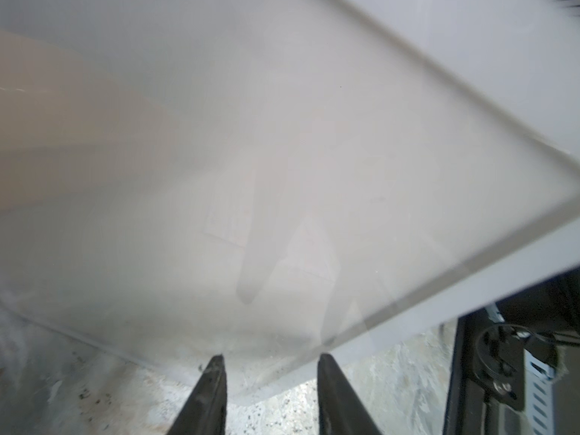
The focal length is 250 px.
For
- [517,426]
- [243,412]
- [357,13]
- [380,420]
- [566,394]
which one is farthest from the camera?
[566,394]

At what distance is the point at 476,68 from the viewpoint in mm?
48

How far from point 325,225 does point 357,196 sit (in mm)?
12

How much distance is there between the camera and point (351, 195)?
6.2 cm

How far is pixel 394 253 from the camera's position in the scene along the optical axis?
75mm

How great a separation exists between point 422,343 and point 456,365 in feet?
0.142

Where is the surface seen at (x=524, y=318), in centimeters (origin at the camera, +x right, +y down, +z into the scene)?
(25.3, 10.3, 29.4)

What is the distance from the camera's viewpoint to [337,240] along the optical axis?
0.072m

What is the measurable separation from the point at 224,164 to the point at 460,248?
0.064m

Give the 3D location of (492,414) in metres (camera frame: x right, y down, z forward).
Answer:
(0.196, 0.180, 0.262)

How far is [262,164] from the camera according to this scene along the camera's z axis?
62mm

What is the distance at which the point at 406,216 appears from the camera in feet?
0.216

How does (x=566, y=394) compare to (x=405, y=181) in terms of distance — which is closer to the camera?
(x=405, y=181)

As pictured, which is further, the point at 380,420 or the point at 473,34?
the point at 380,420

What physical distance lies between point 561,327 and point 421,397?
155 millimetres

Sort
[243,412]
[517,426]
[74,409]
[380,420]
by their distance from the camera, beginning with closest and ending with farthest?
[74,409]
[243,412]
[380,420]
[517,426]

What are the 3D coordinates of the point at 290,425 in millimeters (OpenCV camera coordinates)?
(-1, 148, 193)

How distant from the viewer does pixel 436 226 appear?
2.62 inches

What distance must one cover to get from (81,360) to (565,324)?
417mm

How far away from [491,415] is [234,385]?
26.5 centimetres

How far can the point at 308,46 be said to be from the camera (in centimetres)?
4.6

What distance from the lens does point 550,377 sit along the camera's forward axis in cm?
28.8

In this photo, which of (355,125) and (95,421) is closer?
(355,125)
